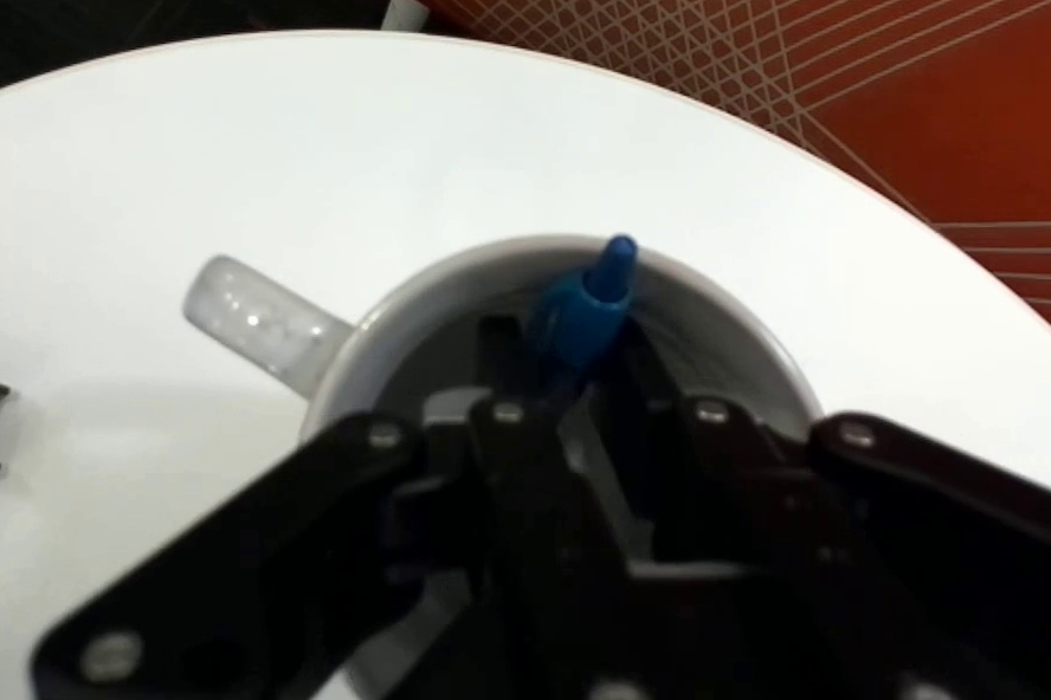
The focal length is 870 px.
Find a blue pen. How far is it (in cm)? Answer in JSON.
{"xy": [578, 317], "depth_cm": 14.6}
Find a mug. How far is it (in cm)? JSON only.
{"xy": [368, 349], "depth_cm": 14.4}
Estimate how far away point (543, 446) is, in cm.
11.6
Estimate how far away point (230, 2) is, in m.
1.065
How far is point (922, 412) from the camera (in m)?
0.249
